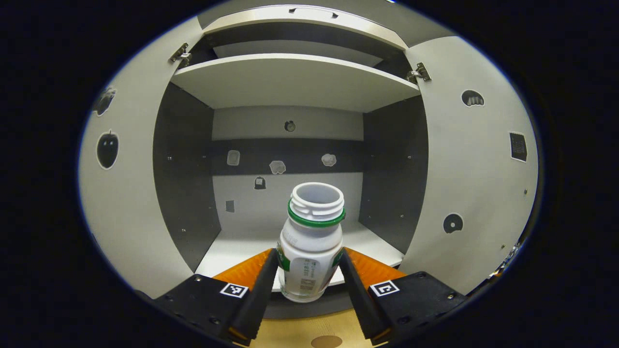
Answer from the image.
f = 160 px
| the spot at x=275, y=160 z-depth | 17.5 inches. |
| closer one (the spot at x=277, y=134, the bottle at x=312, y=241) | The bottle at x=312, y=241. |
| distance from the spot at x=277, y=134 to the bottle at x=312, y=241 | 16.0 inches. |
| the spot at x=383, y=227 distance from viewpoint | 15.3 inches. |
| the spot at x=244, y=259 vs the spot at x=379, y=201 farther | The spot at x=379, y=201. |
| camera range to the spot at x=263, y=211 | 18.1 inches. |
